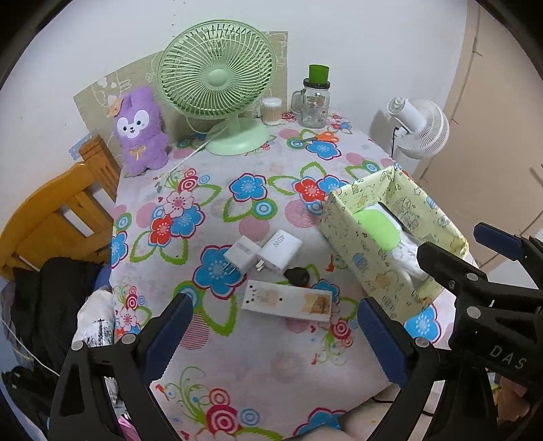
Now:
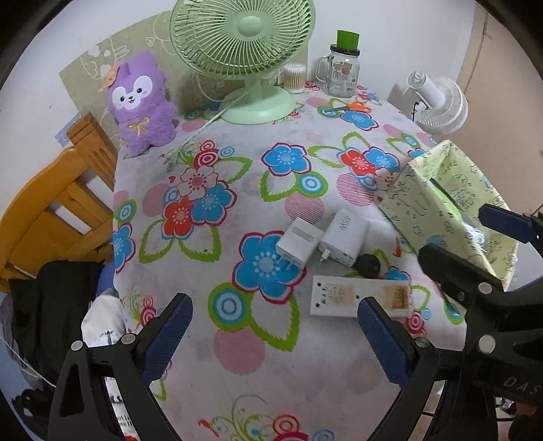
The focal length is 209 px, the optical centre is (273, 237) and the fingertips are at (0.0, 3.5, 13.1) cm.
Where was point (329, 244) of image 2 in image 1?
[262, 257]
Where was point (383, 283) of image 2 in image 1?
[307, 291]
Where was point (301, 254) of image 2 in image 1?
[240, 263]
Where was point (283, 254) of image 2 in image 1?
[229, 262]
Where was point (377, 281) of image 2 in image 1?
[302, 289]
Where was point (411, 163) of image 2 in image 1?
[335, 191]
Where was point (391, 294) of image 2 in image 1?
[312, 301]
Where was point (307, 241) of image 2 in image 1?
[246, 253]
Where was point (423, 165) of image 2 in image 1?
[353, 192]
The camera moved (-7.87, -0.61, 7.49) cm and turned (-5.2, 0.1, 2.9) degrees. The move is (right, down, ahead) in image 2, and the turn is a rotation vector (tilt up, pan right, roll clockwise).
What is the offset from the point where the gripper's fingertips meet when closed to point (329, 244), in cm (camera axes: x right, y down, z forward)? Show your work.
Match in image 1: (262, 257)
Lens distortion: small
With the camera's turn undone = (262, 257) rotated by (5.2, -0.1, -2.9) degrees = (262, 239)
Shift in x = 262 - 329 = -67 px
Pixels from centre = 262 - 273 = -11 px
Depth = (focal length * move right - pixels from centre * move ahead) / shift = (209 * (-7.87) - (-11) * 7.49) / (-67) = (-1644.83 - (-82.39)) / (-67) = -1562.44 / (-67) = 23.3 cm
Right of the camera ≈ 6.4 cm
Down from the camera ≈ 0.8 cm
From the fingertips = (right, down, depth) - fingertips = (6.4, 0.8, 23.3) - (0.0, 3.5, 13.1) = (6.4, -2.7, 10.2) cm
Between the fingers? no
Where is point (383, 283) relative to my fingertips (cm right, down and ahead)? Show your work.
Match in image 1: (307, 291)
Lens distortion: too large to triangulate
Estimated depth ≈ 21.0 cm
Right of the camera ≈ 12.5 cm
Down from the camera ≈ 5.2 cm
From the fingertips = (right, down, depth) - fingertips = (12.5, 5.2, 21.0) - (0.0, 3.5, 13.1) = (12.5, 1.7, 7.9) cm
Between the fingers? no
